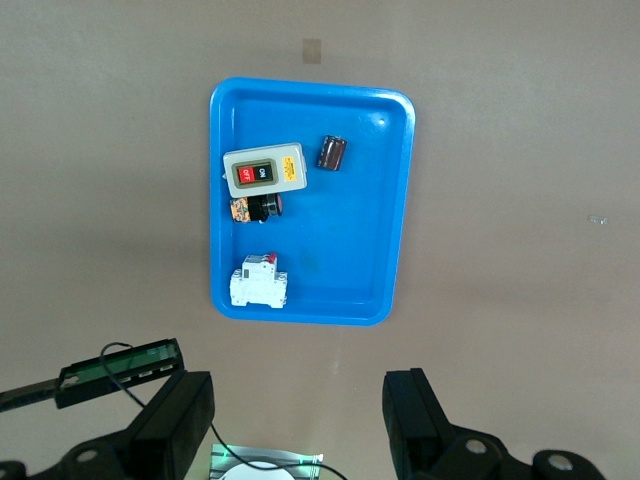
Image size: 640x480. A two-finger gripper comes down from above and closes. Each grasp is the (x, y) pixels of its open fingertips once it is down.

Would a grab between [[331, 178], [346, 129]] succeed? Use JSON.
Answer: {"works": true}

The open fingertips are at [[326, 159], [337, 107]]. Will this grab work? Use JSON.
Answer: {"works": false, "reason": "finger_hits_object"}

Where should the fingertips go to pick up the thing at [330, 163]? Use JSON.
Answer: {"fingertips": [[317, 147], [346, 157]]}

